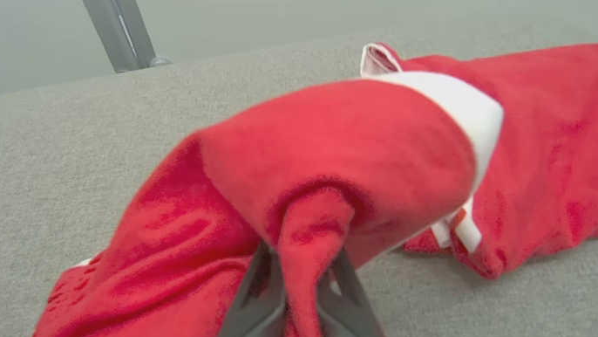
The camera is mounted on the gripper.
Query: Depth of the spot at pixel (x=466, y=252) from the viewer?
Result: 181 millimeters
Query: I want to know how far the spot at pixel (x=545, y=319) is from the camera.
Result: 174 millimeters
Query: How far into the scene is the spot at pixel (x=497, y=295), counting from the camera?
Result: 183 millimeters
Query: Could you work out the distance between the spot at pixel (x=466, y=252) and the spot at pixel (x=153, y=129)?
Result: 214 millimeters
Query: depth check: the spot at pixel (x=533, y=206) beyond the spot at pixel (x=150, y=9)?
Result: no
